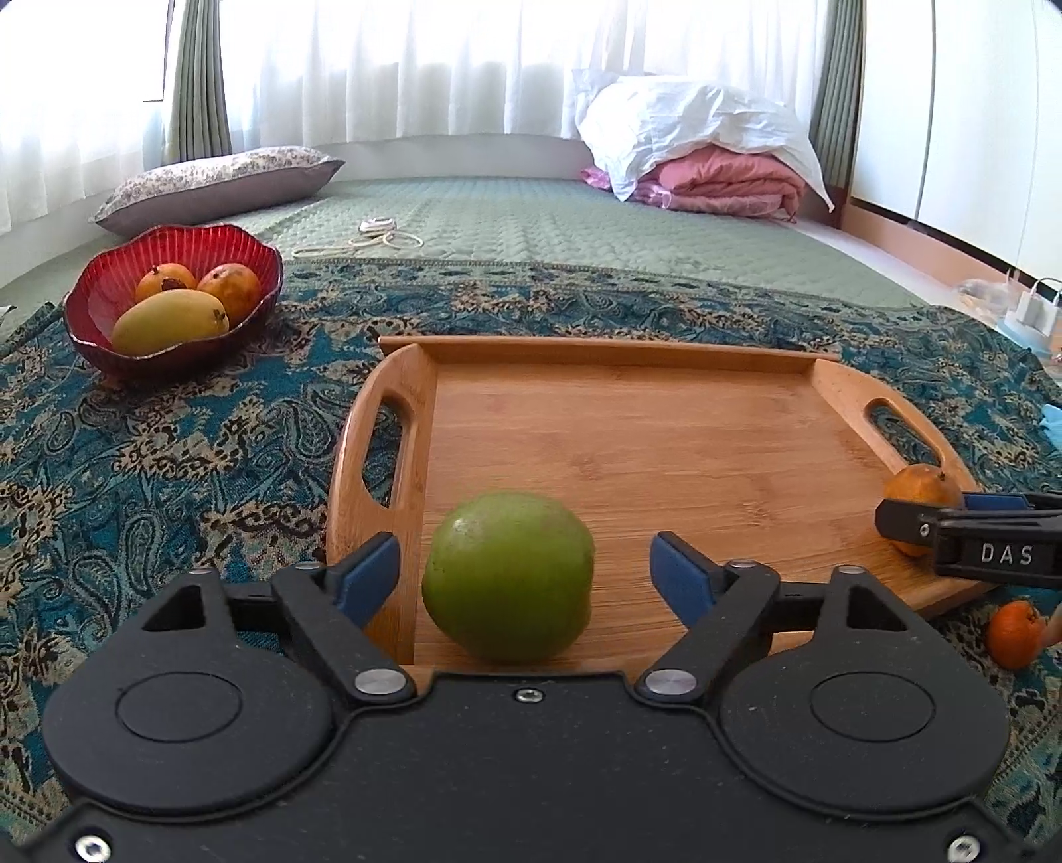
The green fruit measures 51 millimetres across.
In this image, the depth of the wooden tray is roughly 292 millimetres.
